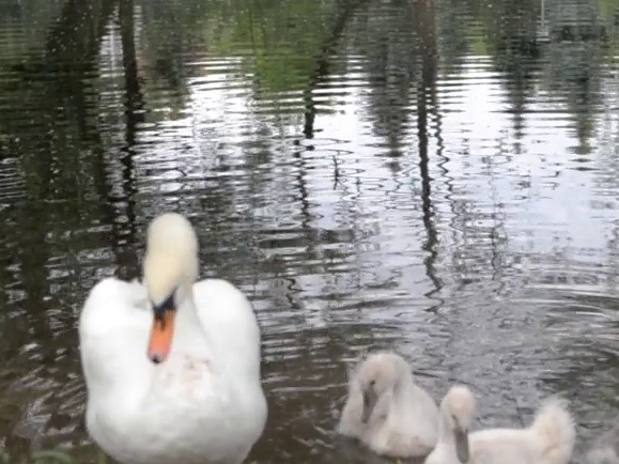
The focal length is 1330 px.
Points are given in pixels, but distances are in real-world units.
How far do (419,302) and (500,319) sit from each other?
57cm

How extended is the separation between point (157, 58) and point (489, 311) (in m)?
11.6

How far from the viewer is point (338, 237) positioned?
31.3ft

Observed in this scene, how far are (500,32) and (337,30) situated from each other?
266 centimetres

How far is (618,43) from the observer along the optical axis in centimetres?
1903

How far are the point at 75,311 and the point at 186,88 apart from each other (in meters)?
8.20

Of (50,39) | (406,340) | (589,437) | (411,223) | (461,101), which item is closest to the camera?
(589,437)

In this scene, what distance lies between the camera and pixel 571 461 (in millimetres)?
6471

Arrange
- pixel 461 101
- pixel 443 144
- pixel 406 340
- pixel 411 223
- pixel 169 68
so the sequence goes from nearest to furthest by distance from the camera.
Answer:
1. pixel 406 340
2. pixel 411 223
3. pixel 443 144
4. pixel 461 101
5. pixel 169 68

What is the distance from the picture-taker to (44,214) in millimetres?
10346

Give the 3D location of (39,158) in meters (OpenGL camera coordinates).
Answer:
(-2.47, 0.67, -12.33)

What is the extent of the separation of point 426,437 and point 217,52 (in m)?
13.0

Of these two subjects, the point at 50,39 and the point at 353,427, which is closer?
the point at 353,427

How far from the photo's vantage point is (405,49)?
19.0 m

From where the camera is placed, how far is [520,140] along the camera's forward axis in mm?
12558

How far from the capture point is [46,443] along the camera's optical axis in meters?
6.57

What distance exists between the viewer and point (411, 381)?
264 inches

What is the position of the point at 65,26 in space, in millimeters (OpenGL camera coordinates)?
(-4204, 3552, -23368)

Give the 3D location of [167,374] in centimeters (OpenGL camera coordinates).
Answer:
(-55, -55, -515)

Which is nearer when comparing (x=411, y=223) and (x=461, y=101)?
(x=411, y=223)

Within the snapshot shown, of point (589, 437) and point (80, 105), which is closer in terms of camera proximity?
point (589, 437)

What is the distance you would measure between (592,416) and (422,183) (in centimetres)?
452

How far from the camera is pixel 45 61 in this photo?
61.7ft
